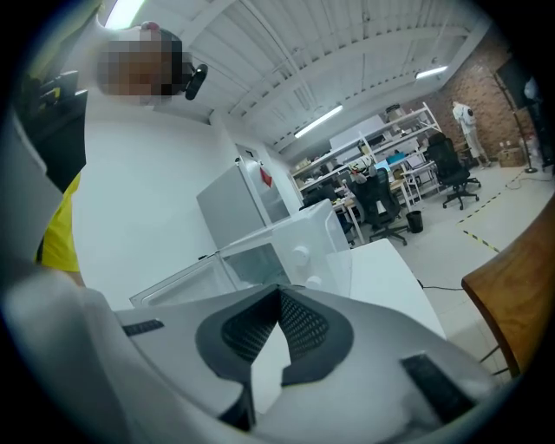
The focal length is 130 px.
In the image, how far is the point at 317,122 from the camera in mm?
2301

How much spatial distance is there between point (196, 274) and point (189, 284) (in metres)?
0.043

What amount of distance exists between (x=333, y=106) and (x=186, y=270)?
398.8 cm

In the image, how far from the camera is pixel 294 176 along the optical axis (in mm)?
3396

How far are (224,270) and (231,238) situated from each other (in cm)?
46.6

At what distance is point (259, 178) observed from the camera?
37.17 inches

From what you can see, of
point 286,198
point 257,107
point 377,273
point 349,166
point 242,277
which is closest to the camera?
point 377,273

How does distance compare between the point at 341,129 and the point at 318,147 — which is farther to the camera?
the point at 318,147

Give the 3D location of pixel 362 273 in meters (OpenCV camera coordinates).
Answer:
(0.272, 0.171, 0.361)

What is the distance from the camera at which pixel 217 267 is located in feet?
1.618

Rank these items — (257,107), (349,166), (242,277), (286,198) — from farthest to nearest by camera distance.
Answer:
(286,198), (257,107), (349,166), (242,277)

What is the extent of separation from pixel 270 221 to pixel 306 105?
9.555 ft

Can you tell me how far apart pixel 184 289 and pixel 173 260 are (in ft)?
2.038

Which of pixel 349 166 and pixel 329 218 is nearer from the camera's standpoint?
pixel 329 218

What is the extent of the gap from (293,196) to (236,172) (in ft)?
8.089

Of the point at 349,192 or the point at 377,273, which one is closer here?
the point at 377,273

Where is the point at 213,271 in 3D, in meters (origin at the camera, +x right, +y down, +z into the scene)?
(-0.259, 0.208, 0.477)

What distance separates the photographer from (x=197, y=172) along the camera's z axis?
1.230 m

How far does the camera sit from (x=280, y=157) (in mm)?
3608

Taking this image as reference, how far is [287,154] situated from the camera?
3680 mm

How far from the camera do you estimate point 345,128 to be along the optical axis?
295.7 cm

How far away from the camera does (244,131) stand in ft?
6.313

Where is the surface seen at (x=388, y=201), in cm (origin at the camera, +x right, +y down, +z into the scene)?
(138.7, -23.5, 136.1)
